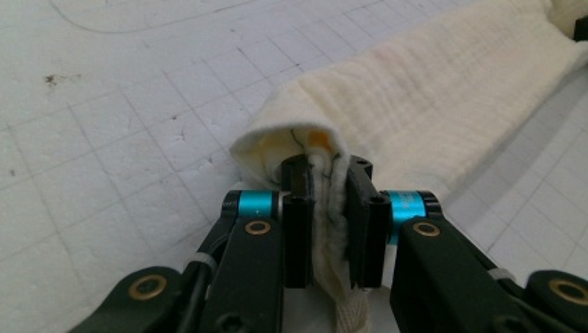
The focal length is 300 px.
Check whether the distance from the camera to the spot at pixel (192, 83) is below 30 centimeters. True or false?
true

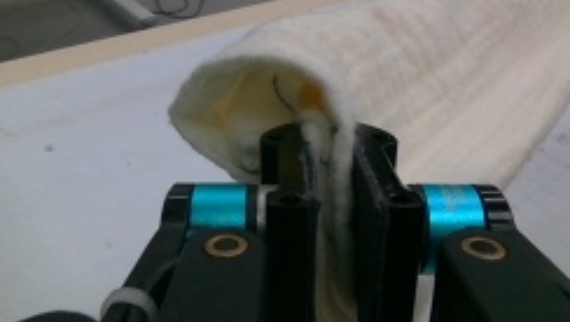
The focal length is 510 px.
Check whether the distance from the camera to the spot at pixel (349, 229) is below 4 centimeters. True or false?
false

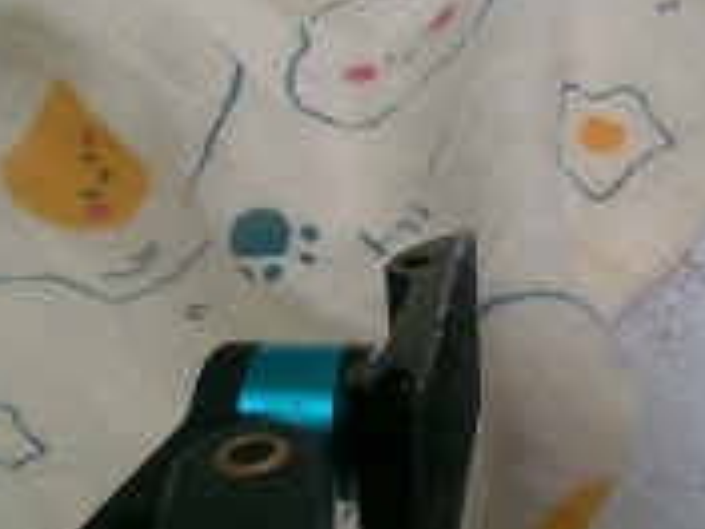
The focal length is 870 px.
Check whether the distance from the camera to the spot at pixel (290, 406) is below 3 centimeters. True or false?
false

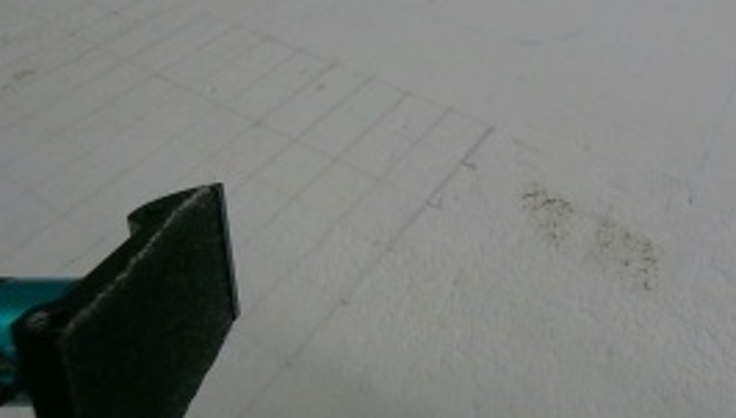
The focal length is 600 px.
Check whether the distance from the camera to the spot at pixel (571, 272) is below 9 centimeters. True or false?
false

